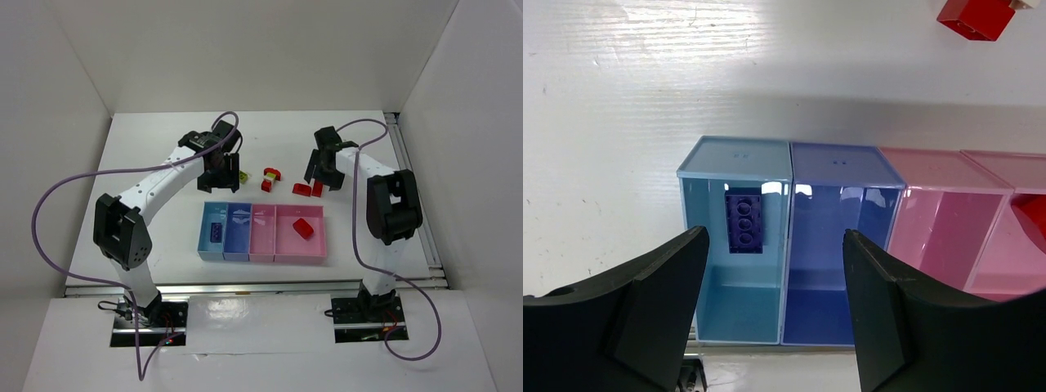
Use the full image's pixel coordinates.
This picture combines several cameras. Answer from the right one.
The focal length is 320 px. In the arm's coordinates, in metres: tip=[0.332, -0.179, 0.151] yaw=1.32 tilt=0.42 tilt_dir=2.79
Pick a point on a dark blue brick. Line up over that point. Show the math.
Dark blue brick: pixel (744, 221)
Spot straight below the gripper: (771, 178)
Error right in the image ≈ -0.026 m
Error up in the image ≈ -0.068 m
Image right, in the arm's axes = (cos(yaw), sin(yaw)) = (cos(1.32), sin(1.32)) = (0.248, 0.969)
Image up, in the arm's axes = (-sin(yaw), cos(yaw)) = (-0.969, 0.248)
Move = error right · image right + error up · image up = -0.026 · (0.248, 0.969) + (-0.068) · (-0.969, 0.248) = (0.059, -0.042) m
New position = tip + move = (0.332, -0.179) + (0.059, -0.042) = (0.391, -0.221) m
Distance to move = √(0.059² + (-0.042)²) = 0.072 m
Lined up already (within 0.02 m)? 0.072 ≥ 0.02, so no
